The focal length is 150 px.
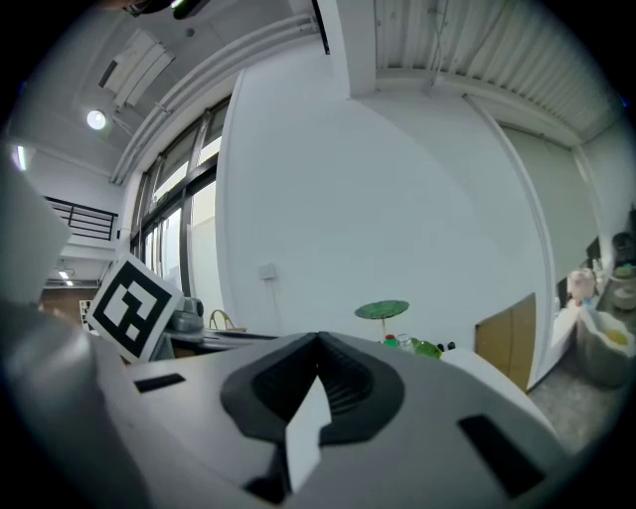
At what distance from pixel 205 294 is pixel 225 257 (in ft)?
2.730

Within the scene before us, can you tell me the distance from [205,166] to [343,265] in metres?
1.957

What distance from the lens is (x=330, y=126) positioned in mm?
819

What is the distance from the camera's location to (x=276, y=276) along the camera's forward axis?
0.809 metres

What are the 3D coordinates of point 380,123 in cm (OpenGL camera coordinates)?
(39.8, 87.3, -75.4)

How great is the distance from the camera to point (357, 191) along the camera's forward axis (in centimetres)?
74.9

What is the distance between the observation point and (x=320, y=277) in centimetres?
75.5

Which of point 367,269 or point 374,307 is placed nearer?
point 374,307

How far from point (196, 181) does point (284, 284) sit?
1.832m

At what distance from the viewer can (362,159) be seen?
75.8 centimetres

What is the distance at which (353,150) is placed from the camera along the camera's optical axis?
77.3cm

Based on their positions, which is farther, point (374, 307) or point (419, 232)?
point (419, 232)

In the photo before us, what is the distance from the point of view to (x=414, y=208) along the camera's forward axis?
2.229 ft

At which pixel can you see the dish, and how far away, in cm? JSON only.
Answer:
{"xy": [383, 310], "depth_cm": 47.6}

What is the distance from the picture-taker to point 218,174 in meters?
0.970

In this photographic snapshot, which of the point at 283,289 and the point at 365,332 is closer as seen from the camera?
the point at 365,332

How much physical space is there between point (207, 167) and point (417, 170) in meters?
2.055

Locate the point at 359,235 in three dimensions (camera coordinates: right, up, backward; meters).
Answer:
(0.199, 0.108, -0.731)
